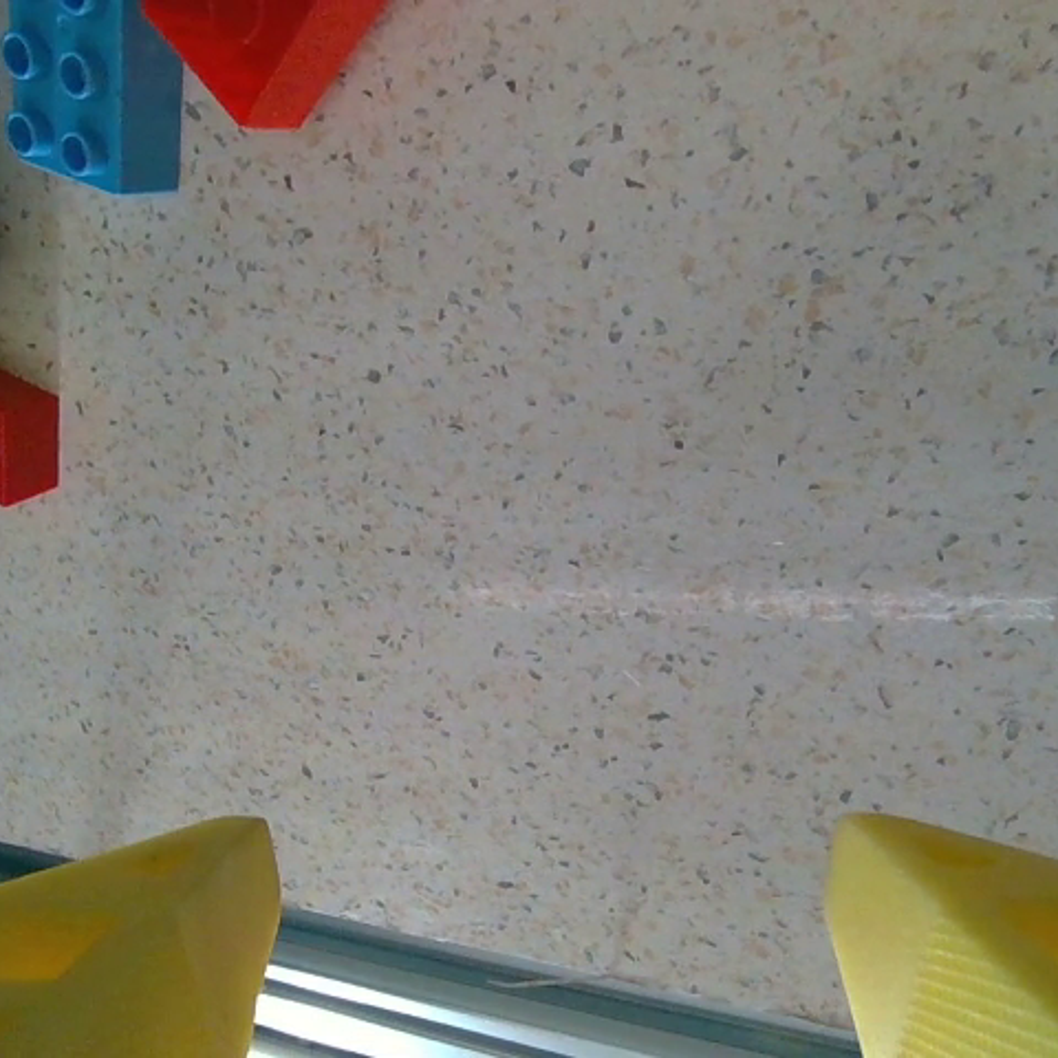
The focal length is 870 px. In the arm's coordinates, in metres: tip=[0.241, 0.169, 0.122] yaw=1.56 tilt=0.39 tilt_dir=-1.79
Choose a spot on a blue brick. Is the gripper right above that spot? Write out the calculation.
Blue brick: pixel (95, 120)
Going straight down, the gripper lands at: (736, 514)
Gap right in the image: about -0.144 m
Gap up in the image: about 0.083 m
Image right, in the arm's axes = (cos(yaw), sin(yaw)) = (cos(1.56), sin(1.56)) = (0.011, 1.000)
Image up, in the arm's axes = (-sin(yaw), cos(yaw)) = (-1.000, 0.011)
Move = gap right * image right + gap up * image up = -0.144 * (0.011, 1.000) + 0.083 * (-1.000, 0.011) = (-0.085, -0.143) m
New position = tip + move = (0.241, 0.169) + (-0.085, -0.143) = (0.156, 0.026) m
Distance to move = sqrt((-0.085)^2 + (-0.143)^2) = 0.166 m
Lined up (within 0.02 m)? 0.166 >= 0.02, so no
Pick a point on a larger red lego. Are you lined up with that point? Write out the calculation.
Larger red lego: pixel (265, 56)
Going straight down, the gripper lands at: (736, 514)
Gap right in the image: about -0.093 m
Gap up in the image: about 0.092 m
Image right, in the arm's axes = (cos(yaw), sin(yaw)) = (cos(1.56), sin(1.56)) = (0.011, 1.000)
Image up, in the arm's axes = (-sin(yaw), cos(yaw)) = (-1.000, 0.011)
Move = gap right * image right + gap up * image up = -0.093 * (0.011, 1.000) + 0.092 * (-1.000, 0.011) = (-0.093, -0.092) m
New position = tip + move = (0.241, 0.169) + (-0.093, -0.092) = (0.148, 0.077) m
Distance to move = sqrt((-0.093)^2 + (-0.092)^2) = 0.131 m
Lined up (within 0.02 m)? 0.131 >= 0.02, so no
